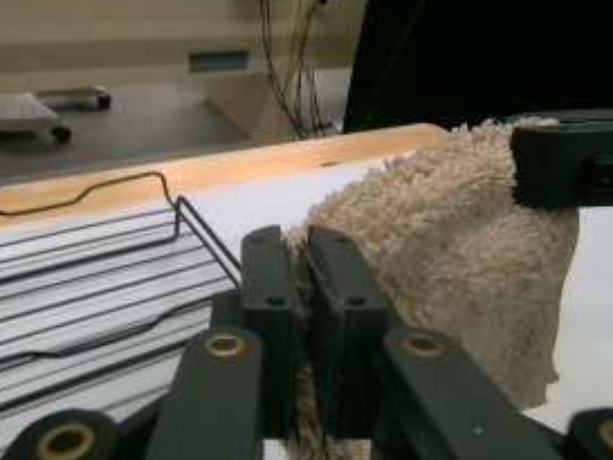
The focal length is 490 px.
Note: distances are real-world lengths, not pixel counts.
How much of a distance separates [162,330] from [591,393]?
0.969 ft

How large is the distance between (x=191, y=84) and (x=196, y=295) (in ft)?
7.076

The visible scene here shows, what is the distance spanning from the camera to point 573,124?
154 mm

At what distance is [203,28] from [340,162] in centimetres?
106.8

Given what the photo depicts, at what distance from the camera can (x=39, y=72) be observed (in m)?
1.247

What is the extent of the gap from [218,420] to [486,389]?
3.4 cm

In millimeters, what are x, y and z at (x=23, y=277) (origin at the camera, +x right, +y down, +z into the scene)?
(-206, 34, 331)

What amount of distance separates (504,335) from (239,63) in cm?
158.9

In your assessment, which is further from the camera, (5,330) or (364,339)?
(5,330)

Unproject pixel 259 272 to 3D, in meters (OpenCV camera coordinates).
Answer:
(-0.009, 0.008, 0.089)

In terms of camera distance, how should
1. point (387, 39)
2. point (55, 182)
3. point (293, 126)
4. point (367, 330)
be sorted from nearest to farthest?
point (367, 330) → point (55, 182) → point (387, 39) → point (293, 126)

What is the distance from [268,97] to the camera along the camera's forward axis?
1806mm

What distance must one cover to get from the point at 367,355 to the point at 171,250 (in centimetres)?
33.5

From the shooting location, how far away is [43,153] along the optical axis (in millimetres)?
1590

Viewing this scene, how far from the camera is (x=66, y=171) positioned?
60.04 inches

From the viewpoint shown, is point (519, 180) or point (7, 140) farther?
point (7, 140)

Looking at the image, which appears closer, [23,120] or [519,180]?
[519,180]

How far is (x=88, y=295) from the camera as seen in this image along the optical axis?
332 millimetres

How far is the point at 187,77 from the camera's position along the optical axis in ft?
4.986

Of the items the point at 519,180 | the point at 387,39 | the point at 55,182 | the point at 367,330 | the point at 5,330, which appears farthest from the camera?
the point at 387,39

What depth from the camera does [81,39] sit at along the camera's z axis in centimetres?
127.0

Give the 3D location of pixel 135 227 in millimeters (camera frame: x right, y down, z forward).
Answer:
(-147, -2, 404)

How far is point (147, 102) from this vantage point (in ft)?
6.833
